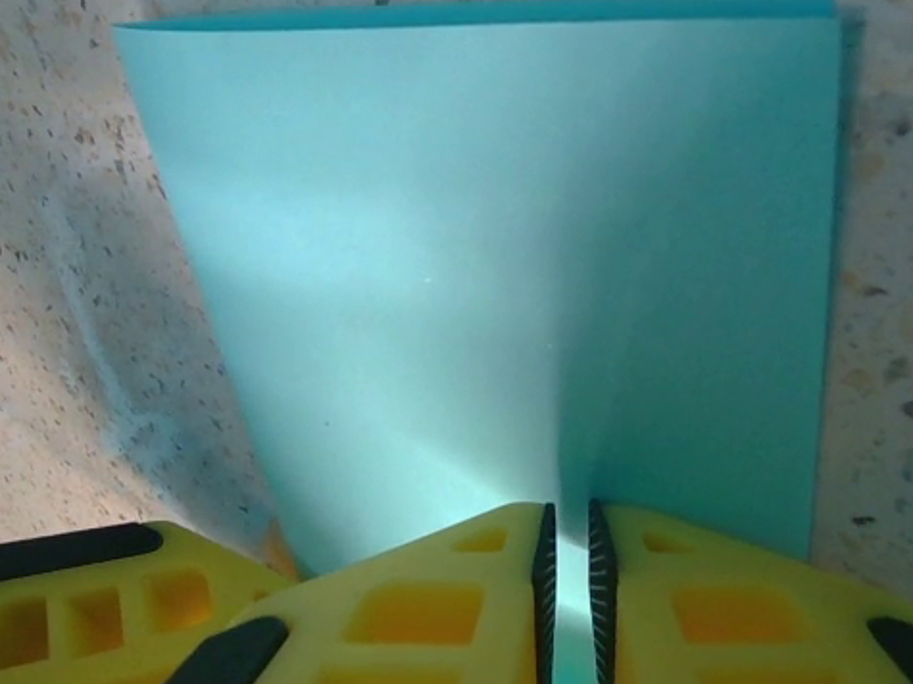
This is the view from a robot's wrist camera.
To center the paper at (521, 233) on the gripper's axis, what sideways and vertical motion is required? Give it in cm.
0.6 centimetres to the left; 3.8 centimetres up
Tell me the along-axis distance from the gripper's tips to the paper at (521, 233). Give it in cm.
0.7 centimetres
